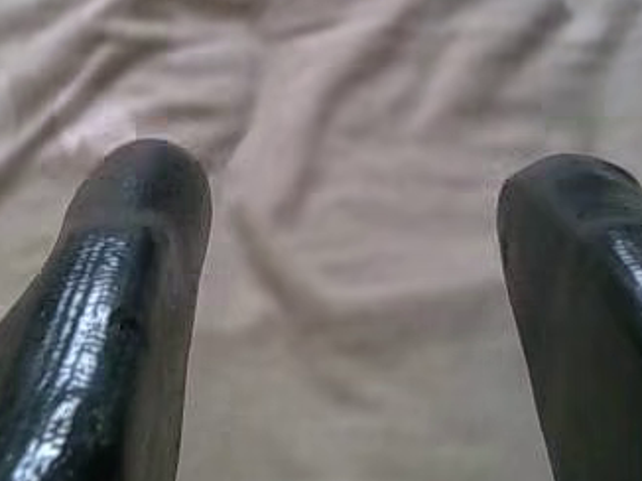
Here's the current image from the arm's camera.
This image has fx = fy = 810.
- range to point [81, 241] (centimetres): 7.3
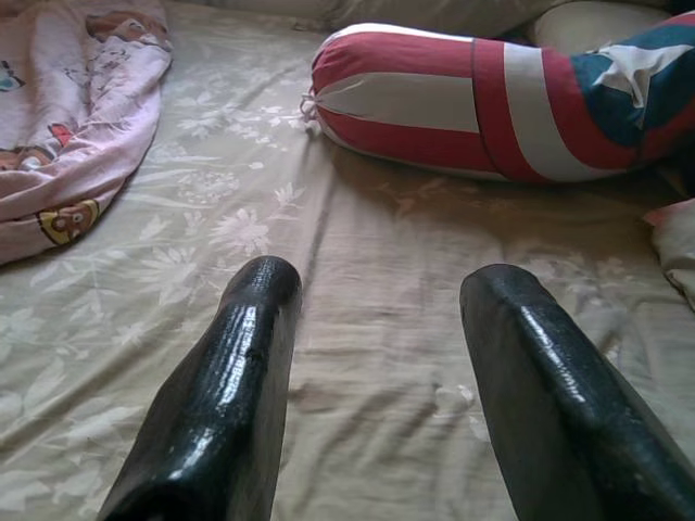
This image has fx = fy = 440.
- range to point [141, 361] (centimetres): 42.5
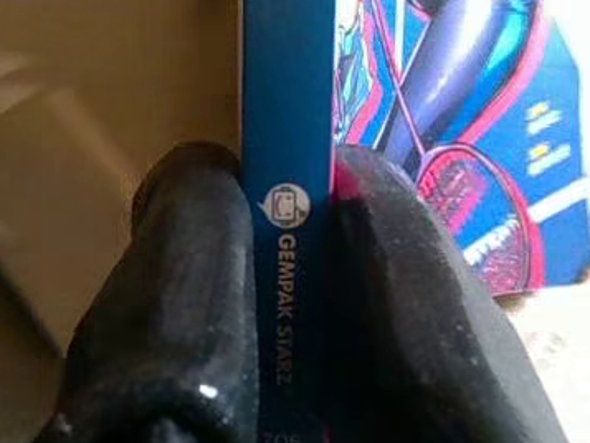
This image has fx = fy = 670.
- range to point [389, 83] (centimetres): 13.6
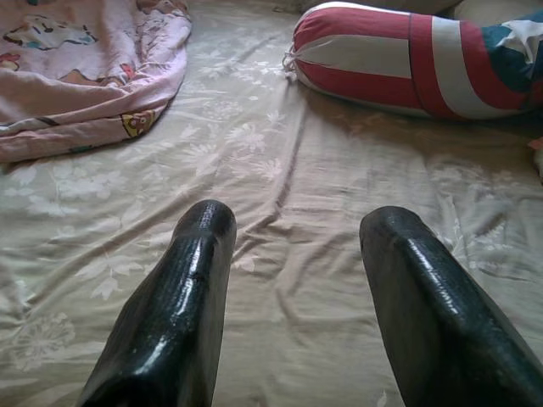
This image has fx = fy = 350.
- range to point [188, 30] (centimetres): 93.5
